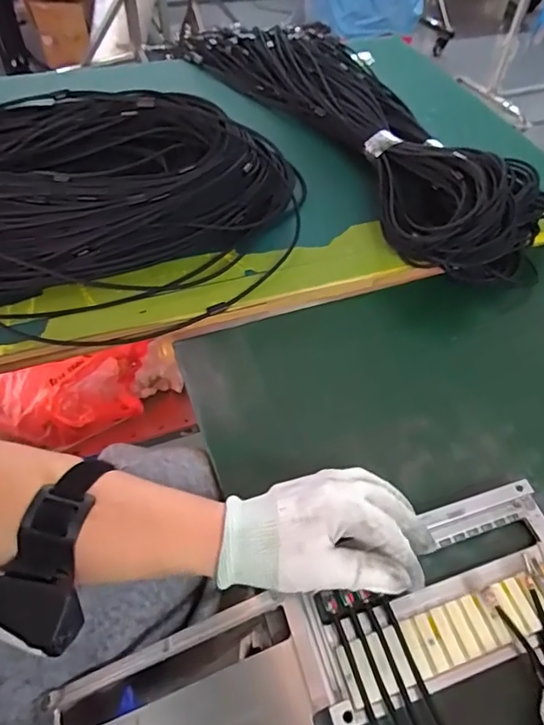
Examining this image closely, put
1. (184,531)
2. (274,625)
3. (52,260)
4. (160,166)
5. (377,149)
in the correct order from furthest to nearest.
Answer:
(377,149), (160,166), (52,260), (274,625), (184,531)

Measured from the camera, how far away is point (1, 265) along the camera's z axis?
0.495 m

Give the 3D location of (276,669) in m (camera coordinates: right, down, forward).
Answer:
(0.004, 0.192, 0.338)

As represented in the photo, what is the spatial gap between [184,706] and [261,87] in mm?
769

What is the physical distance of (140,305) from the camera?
1.663 feet

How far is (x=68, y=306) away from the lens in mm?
500

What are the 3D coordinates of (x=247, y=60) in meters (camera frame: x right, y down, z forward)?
(-0.039, -0.491, 0.798)

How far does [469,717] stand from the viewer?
1.079 ft

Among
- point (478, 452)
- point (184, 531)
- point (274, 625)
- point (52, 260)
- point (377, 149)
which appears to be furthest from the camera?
point (377, 149)

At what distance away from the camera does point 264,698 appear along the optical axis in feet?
1.089

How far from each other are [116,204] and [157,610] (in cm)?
37.1

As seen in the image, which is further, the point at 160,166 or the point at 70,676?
the point at 160,166

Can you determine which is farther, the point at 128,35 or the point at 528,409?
the point at 128,35

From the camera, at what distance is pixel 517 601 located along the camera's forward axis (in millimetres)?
360

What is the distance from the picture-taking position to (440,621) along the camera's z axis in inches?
13.96

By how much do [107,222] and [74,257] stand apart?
1.87 inches

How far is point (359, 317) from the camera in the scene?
1.803ft

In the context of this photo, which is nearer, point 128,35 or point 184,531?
point 184,531

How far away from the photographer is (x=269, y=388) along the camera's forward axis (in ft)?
1.613

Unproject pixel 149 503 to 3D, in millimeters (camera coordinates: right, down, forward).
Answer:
(-77, 88, 335)

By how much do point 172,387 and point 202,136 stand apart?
431 mm

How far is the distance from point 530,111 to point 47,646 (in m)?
2.430
